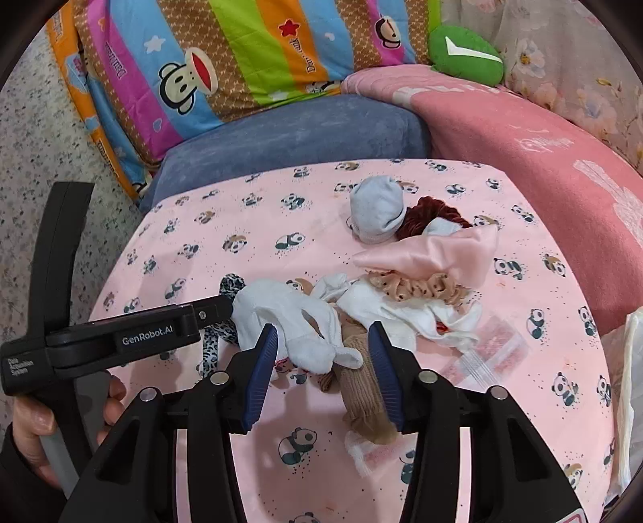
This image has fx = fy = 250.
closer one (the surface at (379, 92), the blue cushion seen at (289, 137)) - The blue cushion seen at (289, 137)
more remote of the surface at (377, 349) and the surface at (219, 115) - The surface at (219, 115)
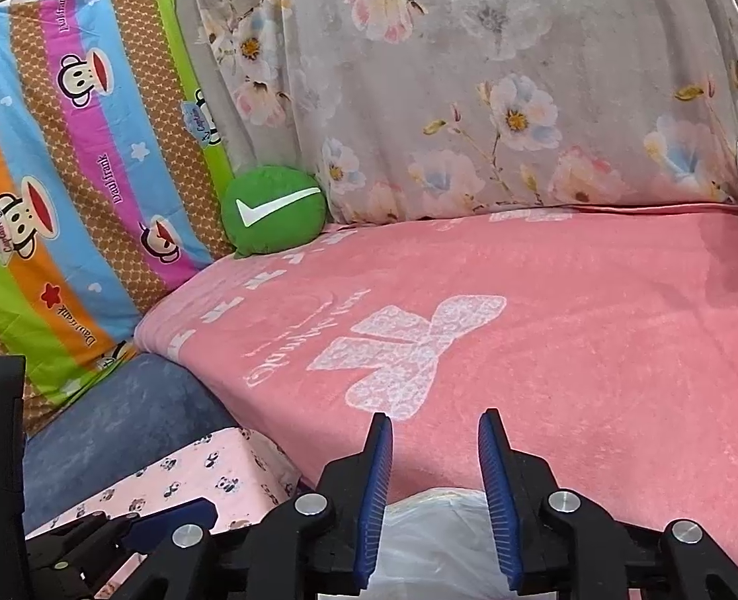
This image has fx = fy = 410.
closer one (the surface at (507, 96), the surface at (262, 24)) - The surface at (507, 96)
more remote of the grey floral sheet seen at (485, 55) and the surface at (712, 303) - The grey floral sheet seen at (485, 55)
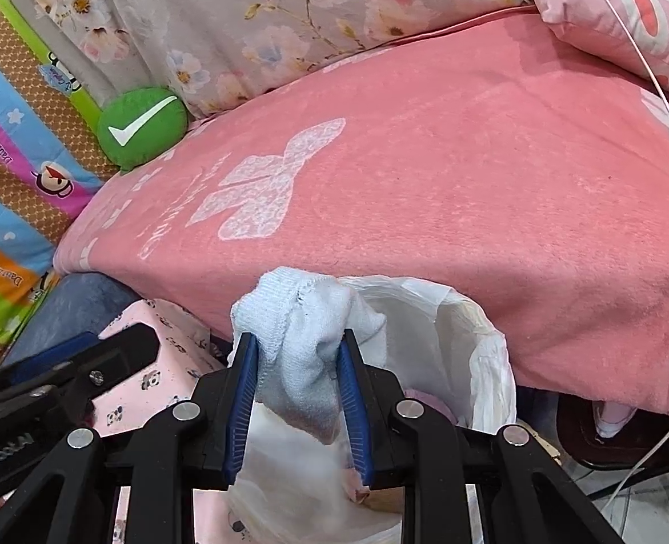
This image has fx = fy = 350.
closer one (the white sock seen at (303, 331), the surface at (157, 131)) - The white sock seen at (303, 331)
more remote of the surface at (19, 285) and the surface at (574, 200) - The surface at (19, 285)
